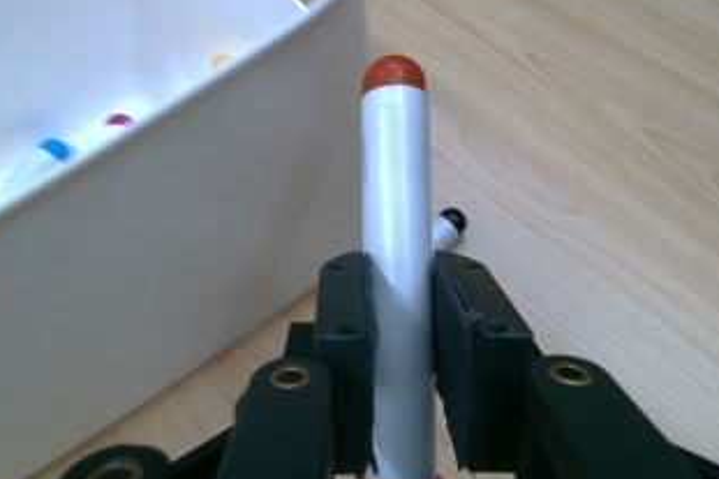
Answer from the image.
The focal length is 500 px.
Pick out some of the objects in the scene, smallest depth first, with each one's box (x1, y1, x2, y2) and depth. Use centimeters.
1. white marker orange cap: [363, 56, 425, 95]; 12.9 cm
2. white marker blue cap: [39, 139, 72, 160]; 27.4 cm

